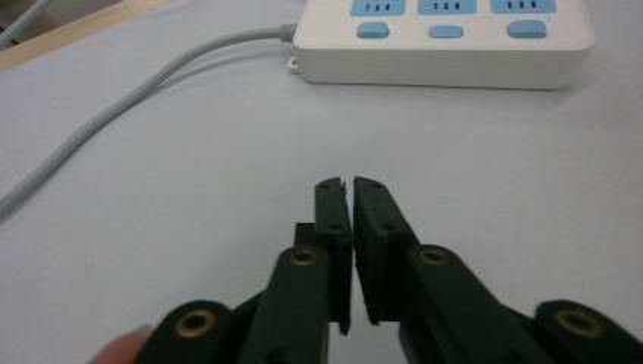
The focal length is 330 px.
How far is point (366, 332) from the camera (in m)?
0.14
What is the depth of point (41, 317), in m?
0.16
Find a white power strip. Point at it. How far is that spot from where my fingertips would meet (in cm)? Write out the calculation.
Where the fingertips would meet: at (349, 204), depth ≈ 11.4 cm
White power strip: at (464, 43), depth ≈ 18.3 cm
Forward = object depth − fingertip depth = 18.3 − 11.4 = 6.9 cm
Right of the fingertips ≈ 7.0 cm
Down from the fingertips ≈ -8.5 cm
Straight-line distance = √(forward² + right² + down²) = √(6.9² + 7.0² + (-8.5)²) = 13.0 cm
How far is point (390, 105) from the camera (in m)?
0.21
